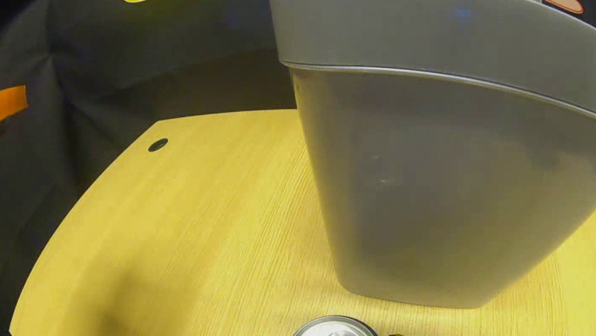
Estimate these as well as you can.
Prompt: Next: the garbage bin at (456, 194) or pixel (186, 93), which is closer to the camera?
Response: Looks like the garbage bin at (456, 194).

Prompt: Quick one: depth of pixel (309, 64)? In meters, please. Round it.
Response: Around 0.10 m.

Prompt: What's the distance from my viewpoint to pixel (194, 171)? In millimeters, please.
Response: Approximately 464 mm.

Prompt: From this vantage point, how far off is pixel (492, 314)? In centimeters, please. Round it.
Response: Around 18 cm.

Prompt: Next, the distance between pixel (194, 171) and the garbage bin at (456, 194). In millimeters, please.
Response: Looks like 438 mm.

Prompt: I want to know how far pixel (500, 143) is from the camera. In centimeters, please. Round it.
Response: 8 cm, roughly.

